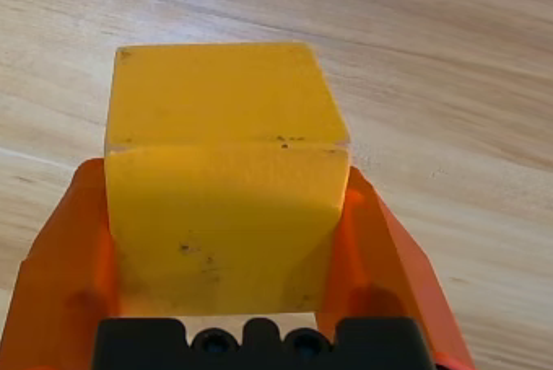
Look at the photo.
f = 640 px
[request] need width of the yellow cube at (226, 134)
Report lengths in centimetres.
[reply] Approximately 4 cm
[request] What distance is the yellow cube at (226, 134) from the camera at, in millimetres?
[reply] Approximately 112 mm
